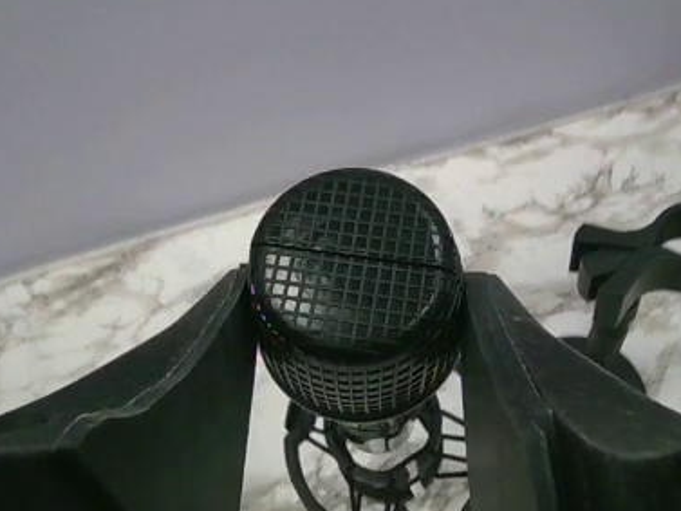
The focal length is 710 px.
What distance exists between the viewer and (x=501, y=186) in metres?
0.732

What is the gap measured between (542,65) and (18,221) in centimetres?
53.7

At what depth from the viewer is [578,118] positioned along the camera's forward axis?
77.2cm

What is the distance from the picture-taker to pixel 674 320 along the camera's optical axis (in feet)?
2.056

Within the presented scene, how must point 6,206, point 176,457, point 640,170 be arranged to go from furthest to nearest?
point 640,170
point 6,206
point 176,457

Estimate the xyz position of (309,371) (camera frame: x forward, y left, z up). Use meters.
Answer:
(0.129, 0.005, -0.020)

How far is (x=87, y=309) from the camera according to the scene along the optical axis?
2.308 feet

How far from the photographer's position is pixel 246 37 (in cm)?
58.5

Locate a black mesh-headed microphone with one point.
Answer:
[356,275]

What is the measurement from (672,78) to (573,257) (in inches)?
18.98

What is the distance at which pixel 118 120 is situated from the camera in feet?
2.034

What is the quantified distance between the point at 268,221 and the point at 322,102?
0.554 metres

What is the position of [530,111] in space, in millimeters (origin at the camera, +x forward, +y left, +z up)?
(760, -210, 160)

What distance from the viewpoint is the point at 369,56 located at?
25.15 inches

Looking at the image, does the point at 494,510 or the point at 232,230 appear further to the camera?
the point at 232,230

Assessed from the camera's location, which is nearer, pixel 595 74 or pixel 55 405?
pixel 55 405

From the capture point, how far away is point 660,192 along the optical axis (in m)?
0.705

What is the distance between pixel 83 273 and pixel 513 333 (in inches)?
26.86
